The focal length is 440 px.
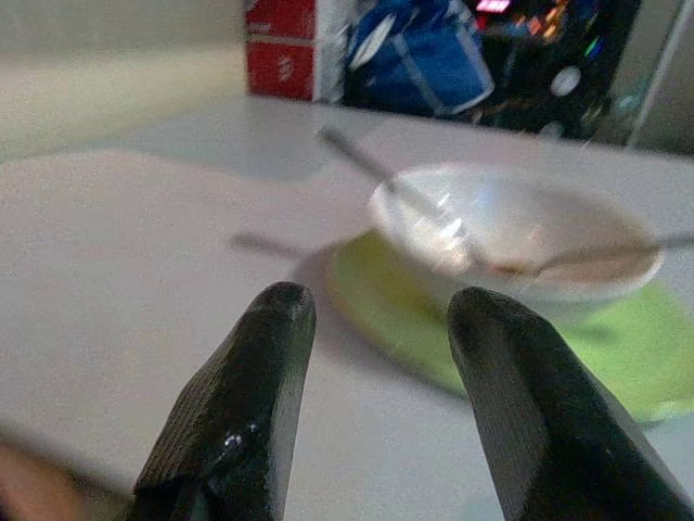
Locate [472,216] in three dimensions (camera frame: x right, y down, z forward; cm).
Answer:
(9.3, -3.7, 33.6)

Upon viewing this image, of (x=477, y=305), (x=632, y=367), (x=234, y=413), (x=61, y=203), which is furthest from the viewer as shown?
(x=61, y=203)

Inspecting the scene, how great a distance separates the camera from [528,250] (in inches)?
12.47

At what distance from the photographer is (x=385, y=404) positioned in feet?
0.724

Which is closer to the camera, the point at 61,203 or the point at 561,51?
the point at 61,203

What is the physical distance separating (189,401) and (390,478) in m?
0.148

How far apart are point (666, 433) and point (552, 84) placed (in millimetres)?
986

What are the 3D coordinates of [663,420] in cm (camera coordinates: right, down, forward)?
(15.7, 7.7, 22.3)

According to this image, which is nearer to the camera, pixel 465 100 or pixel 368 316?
pixel 368 316

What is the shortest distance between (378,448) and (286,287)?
13.2 centimetres

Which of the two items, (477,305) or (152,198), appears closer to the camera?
(477,305)

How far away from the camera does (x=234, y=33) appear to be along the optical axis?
85.8 centimetres

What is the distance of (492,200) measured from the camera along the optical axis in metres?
0.339

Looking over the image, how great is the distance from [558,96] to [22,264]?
1067 millimetres

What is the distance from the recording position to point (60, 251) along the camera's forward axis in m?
0.330

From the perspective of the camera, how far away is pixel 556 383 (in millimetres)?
64

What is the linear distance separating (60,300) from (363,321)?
19.1 cm

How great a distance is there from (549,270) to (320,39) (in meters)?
0.725

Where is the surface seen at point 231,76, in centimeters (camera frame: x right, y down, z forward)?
(-23.3, -37.5, 87.6)

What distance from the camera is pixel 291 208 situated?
1.359 ft

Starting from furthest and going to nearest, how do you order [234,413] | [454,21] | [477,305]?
[454,21]
[477,305]
[234,413]

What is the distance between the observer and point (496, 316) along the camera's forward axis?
8.1 centimetres

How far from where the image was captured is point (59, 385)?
220 millimetres
